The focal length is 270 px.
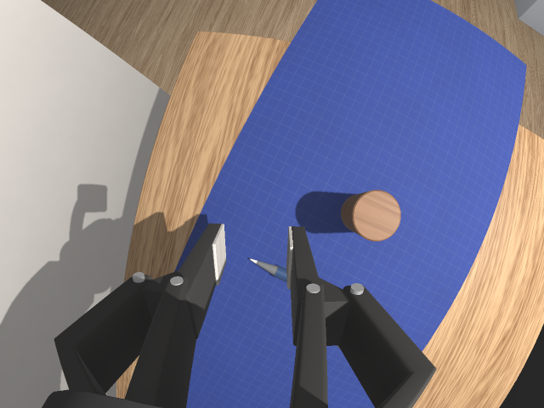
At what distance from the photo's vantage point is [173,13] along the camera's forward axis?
979 mm

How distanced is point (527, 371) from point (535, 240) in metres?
0.356

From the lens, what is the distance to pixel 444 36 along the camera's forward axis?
0.257 meters

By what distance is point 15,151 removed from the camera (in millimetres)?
296

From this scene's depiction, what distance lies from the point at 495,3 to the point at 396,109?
142.1 centimetres

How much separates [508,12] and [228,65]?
1.562m

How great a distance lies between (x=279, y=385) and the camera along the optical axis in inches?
11.16

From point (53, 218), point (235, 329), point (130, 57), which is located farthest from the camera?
point (130, 57)

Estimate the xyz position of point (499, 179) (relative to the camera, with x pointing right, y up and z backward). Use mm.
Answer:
(276, 29, -249)

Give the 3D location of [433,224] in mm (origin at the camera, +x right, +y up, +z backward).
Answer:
(177, -23, -262)

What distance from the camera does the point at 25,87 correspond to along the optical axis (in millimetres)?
274

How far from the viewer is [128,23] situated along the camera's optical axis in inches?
39.97

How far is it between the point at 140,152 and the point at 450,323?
0.746 metres

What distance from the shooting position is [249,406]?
11.35 inches

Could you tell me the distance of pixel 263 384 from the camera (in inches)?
11.26

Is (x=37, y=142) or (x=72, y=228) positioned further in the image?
(x=72, y=228)
